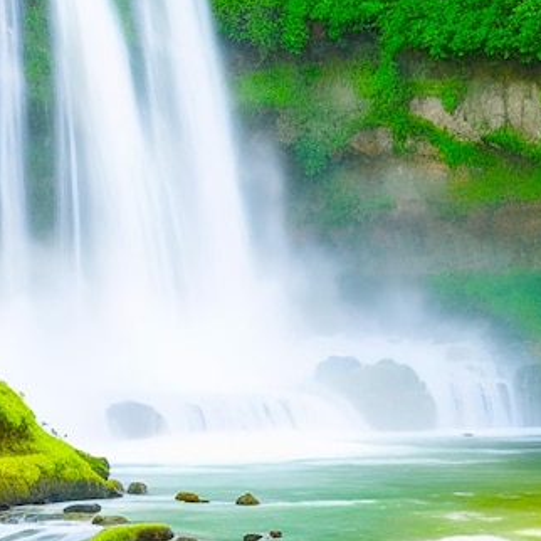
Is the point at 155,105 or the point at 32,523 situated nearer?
the point at 32,523

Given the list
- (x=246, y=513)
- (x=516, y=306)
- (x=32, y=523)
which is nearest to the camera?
(x=32, y=523)

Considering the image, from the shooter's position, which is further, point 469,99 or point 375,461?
point 469,99

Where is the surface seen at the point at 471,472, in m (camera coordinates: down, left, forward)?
(2.43, -2.42, 14.94)

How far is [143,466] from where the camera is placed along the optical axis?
1594 centimetres

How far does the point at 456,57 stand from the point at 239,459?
1301 centimetres

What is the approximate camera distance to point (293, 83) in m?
28.7

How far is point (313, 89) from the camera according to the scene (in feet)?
93.7

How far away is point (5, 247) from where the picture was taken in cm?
2303

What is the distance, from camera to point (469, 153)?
27295mm

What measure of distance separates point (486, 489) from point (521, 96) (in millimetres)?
15378

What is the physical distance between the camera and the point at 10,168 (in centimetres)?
2355

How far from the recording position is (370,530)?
9969mm

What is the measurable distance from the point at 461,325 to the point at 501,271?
4.88ft

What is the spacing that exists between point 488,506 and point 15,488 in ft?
14.1

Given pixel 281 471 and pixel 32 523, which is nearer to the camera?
pixel 32 523

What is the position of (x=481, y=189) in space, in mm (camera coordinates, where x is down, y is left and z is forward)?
(-1803, -4663, 27286)

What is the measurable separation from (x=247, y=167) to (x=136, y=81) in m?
3.55

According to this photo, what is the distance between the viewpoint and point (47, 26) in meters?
25.0

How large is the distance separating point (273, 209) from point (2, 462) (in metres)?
18.6

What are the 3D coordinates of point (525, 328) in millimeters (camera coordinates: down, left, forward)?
(1241, -5462, 26559)

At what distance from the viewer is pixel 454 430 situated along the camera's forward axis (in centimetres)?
2401

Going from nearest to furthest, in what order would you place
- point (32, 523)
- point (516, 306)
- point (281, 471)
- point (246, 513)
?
point (32, 523) → point (246, 513) → point (281, 471) → point (516, 306)
